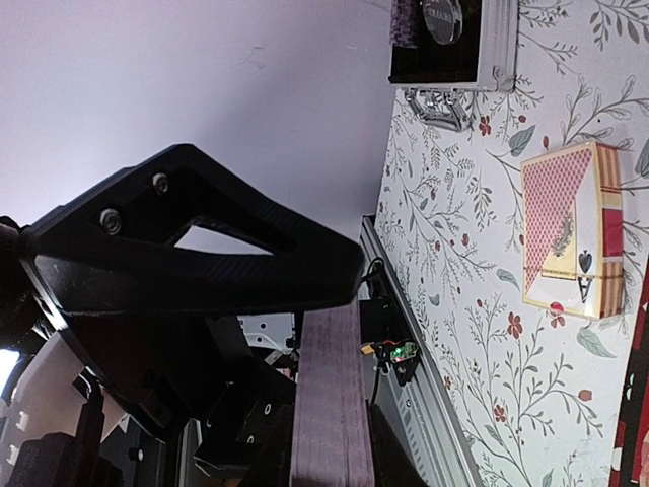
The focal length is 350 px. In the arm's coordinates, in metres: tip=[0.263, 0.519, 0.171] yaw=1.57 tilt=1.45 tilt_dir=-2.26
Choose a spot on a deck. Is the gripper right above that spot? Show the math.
Deck: at (330, 396)
Going straight down, the gripper lands at: (644, 350)
Error right in the picture: about 0.025 m, ignoring height (the point only appears left of the landing spot because of the viewpoint)
Error up in the picture: about 0.013 m, ignoring height (the point only appears below the landing spot because of the viewpoint)
Picture right, in the arm's axes = (cos(yaw), sin(yaw)) = (cos(1.57), sin(1.57)) = (0.001, 1.000)
Picture up, in the arm's axes = (-sin(yaw), cos(yaw)) = (-1.000, 0.001)
Move = error right * picture right + error up * picture up = 0.025 * (0.001, 1.000) + 0.013 * (-1.000, 0.001) = (-0.013, 0.025) m
Target = tip + move = (0.263, 0.519) + (-0.013, 0.025) = (0.250, 0.544) m
Distance to move = sqrt((-0.013)^2 + 0.025^2) = 0.028 m
Lined up (within 0.02 m)? 0.028 >= 0.02, so no
